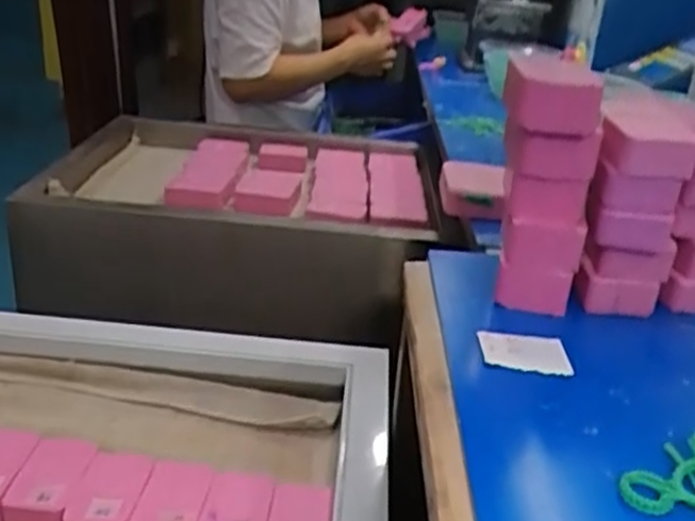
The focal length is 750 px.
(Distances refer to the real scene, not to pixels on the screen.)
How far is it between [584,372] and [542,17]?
1063 millimetres

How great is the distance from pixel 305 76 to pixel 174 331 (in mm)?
673

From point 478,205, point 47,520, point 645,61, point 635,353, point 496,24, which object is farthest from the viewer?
point 496,24

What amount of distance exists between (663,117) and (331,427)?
1.223ft

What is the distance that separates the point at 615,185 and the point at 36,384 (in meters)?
0.530

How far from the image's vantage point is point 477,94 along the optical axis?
3.870 feet

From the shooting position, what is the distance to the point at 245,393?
68.6 cm

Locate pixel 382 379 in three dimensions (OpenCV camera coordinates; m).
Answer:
(0.031, 0.105, 0.657)

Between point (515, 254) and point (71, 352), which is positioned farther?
point (71, 352)

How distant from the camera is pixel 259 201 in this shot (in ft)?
2.982

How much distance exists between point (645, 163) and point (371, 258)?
0.452 m

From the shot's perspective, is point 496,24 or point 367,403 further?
point 496,24

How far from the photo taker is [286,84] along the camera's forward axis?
1.231 meters

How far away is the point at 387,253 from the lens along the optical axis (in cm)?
84.6

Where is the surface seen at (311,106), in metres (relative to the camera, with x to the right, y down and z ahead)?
(-0.065, -0.276, 1.342)

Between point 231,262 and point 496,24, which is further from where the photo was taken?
point 496,24

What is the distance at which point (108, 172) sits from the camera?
107.3 cm

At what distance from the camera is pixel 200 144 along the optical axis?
1.091 metres

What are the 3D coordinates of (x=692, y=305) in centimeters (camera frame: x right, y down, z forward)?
(22.7, 3.0, 48.8)

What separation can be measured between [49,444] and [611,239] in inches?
17.15

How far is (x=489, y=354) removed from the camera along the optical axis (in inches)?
16.16

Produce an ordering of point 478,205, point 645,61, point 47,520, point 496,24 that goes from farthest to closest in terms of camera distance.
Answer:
point 496,24, point 645,61, point 478,205, point 47,520

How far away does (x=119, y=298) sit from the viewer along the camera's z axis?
0.926 metres
